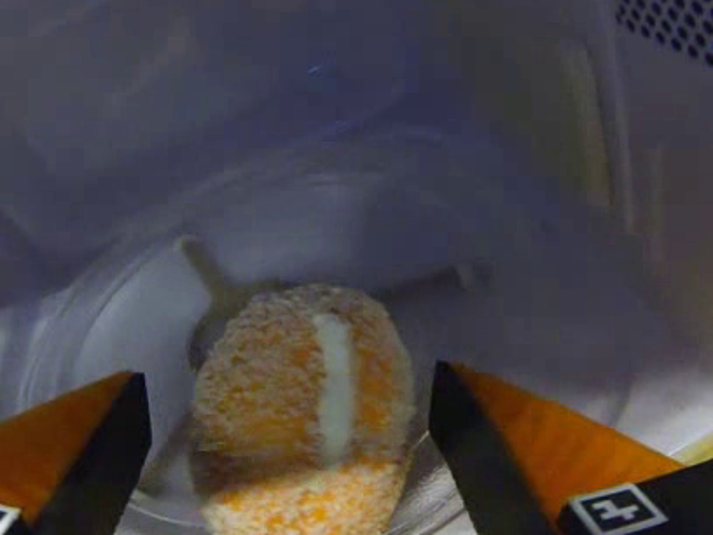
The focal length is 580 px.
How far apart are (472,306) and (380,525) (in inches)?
3.58

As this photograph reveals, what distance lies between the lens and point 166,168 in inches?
10.63

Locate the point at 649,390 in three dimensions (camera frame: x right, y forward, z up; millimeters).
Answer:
(86, 146, -46)

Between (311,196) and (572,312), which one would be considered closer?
(572,312)

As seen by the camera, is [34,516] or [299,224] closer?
[34,516]

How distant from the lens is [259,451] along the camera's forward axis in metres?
0.131

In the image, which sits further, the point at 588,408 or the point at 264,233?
the point at 264,233

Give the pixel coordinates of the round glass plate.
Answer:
(560, 292)

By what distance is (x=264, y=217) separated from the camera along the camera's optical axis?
253mm

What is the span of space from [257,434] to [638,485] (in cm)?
8.9

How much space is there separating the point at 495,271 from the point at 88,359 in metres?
0.176

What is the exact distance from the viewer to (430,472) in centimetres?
15.7

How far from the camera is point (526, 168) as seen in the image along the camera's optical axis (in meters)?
0.218

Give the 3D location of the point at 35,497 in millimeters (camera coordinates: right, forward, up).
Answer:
(-55, 82, -52)

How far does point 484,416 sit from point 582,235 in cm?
10.1

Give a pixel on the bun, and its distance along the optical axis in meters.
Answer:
(301, 429), 0.131 meters

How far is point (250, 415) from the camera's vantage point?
0.136 m

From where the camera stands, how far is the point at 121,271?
256 mm

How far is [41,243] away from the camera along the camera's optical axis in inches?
10.35
